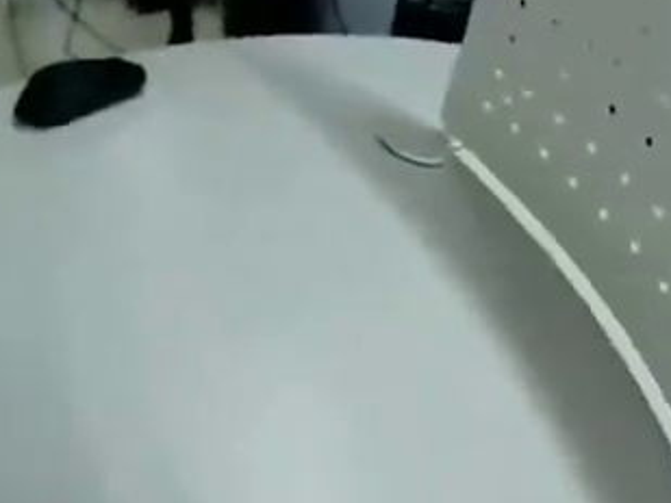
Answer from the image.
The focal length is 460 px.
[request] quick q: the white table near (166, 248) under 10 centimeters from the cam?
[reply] no
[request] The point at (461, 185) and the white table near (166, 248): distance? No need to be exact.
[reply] 19 centimeters
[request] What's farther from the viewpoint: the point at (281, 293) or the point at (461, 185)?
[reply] the point at (461, 185)
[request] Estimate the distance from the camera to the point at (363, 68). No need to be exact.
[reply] 42 centimeters
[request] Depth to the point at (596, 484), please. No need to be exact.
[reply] 17 centimeters
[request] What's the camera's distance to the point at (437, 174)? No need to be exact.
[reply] 30 centimeters
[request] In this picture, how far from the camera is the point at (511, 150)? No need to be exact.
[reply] 28 centimeters
